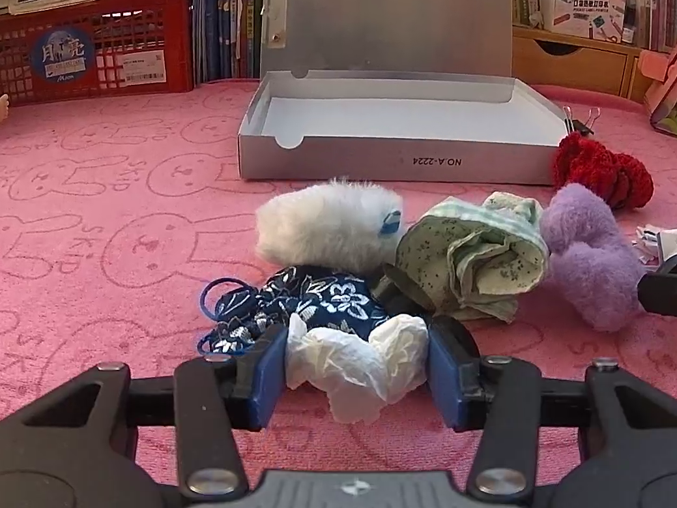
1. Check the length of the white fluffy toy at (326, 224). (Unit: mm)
69 millimeters.
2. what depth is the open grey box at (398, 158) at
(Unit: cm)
35.3 centimeters.
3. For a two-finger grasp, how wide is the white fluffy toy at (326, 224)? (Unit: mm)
41 millimeters.
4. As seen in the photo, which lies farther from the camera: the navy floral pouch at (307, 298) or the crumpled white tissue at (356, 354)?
The navy floral pouch.
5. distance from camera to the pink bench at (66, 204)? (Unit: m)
0.318 meters.
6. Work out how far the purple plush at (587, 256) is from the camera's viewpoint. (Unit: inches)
8.4 inches.
